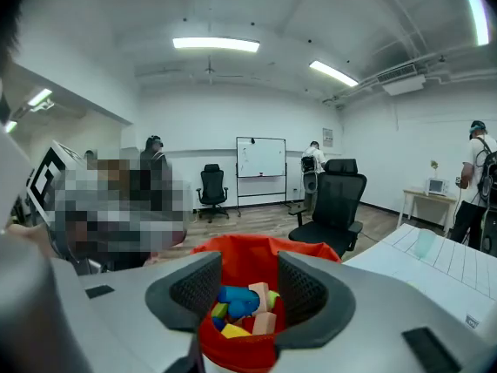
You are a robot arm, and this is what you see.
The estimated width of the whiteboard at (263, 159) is 117 centimetres.
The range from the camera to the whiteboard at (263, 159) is 302 centimetres.
